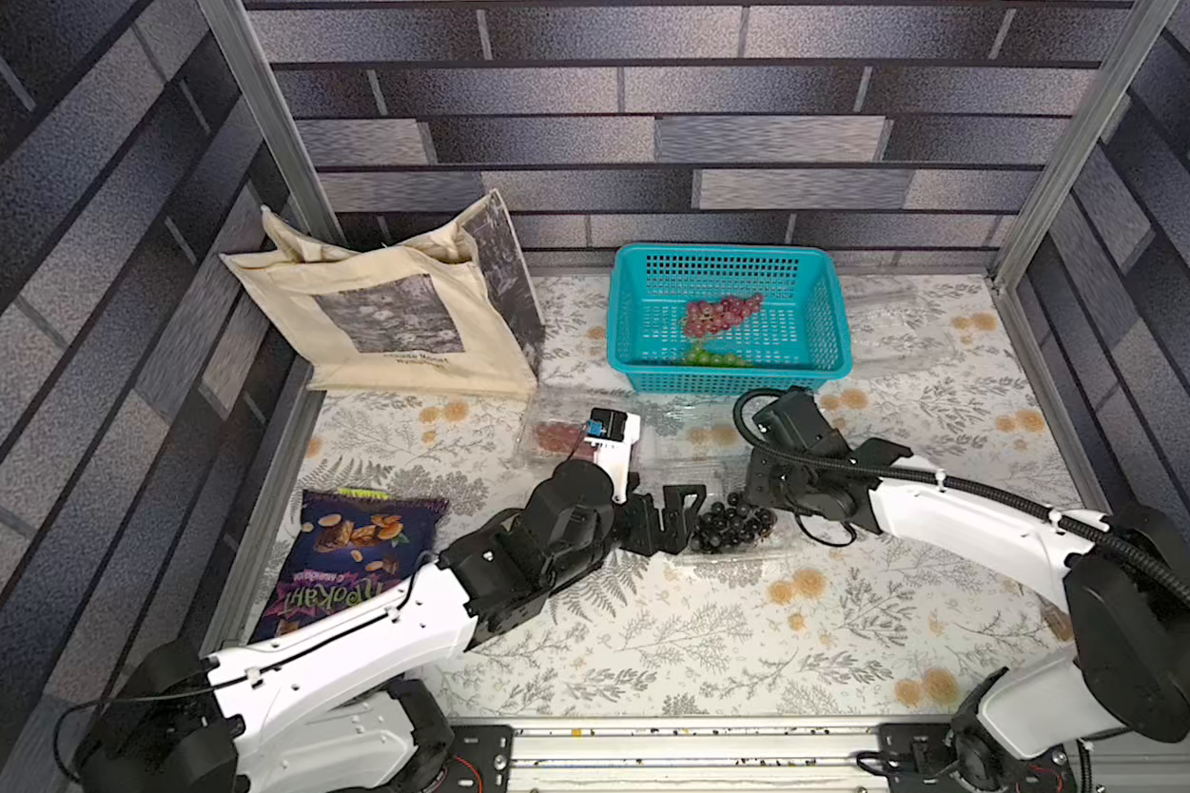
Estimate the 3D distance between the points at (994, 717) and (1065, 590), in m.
0.26
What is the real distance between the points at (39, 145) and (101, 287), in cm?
14.6
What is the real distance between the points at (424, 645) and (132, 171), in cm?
61.2
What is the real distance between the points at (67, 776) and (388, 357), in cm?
65.9
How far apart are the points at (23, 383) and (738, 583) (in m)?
0.78
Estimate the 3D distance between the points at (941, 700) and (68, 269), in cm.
103.1
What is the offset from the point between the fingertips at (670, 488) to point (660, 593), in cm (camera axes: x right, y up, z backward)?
-0.8, -15.4, -8.9
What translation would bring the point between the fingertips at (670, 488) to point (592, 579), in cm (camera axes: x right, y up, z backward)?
-9.6, -14.0, -10.0
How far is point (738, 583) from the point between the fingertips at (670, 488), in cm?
19.8
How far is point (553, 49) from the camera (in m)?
0.96
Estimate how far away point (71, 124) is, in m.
0.67
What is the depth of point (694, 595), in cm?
87.8
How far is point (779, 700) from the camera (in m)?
0.80
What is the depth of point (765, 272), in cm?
115.3
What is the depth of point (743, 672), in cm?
82.0
